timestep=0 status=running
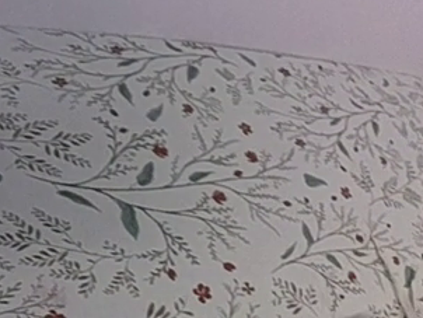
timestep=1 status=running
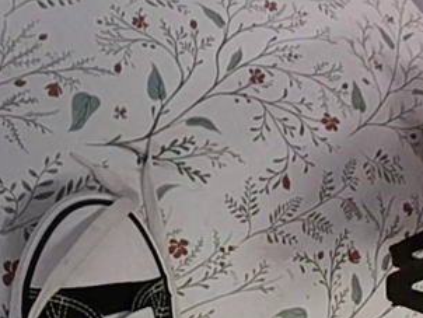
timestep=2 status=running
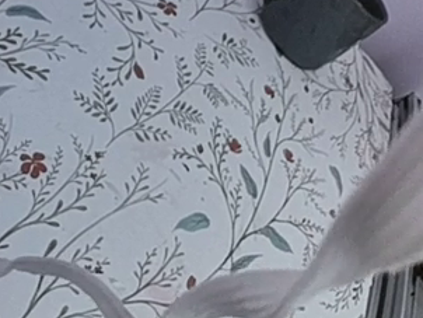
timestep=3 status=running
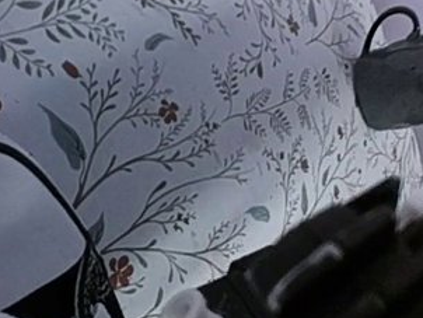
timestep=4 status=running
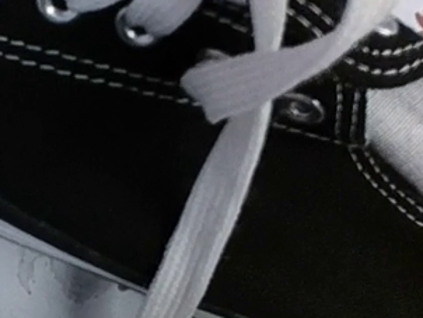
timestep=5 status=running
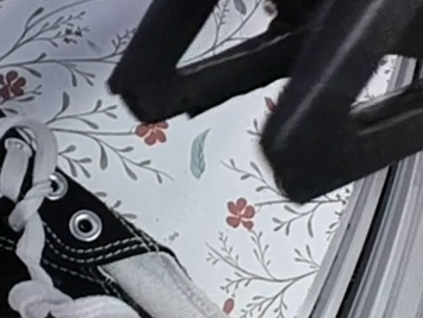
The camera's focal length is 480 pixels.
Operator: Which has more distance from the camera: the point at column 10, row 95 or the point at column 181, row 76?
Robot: the point at column 10, row 95
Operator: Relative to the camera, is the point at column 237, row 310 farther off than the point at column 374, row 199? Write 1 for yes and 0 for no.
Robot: 0
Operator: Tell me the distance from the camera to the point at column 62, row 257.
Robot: 5.5 in
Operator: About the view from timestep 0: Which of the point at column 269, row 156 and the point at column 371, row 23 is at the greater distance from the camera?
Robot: the point at column 371, row 23
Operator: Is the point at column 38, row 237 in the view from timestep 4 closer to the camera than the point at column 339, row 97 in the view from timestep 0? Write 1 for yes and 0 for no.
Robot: 1
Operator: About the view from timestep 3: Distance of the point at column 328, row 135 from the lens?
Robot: 15.6 in
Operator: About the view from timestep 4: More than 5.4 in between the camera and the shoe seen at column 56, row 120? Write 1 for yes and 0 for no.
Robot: 0
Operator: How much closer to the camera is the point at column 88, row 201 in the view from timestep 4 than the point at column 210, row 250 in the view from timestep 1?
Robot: 9.0 in
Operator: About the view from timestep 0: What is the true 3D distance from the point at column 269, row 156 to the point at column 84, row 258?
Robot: 9.7 in
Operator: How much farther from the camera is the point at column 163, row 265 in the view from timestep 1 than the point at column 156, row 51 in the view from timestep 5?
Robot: 6.4 in
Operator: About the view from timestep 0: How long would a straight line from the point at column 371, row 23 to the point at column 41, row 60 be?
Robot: 19.0 in
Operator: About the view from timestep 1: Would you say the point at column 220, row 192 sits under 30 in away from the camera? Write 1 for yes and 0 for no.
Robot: 1
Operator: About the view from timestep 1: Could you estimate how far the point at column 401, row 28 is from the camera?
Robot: 20.0 in
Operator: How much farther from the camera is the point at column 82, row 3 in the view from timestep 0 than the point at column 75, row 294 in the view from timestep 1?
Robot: 10.8 in
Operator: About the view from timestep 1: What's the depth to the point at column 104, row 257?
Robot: 9.5 in
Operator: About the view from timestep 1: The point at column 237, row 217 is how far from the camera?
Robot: 13.1 in
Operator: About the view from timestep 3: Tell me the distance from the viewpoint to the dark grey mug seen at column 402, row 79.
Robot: 16.8 in
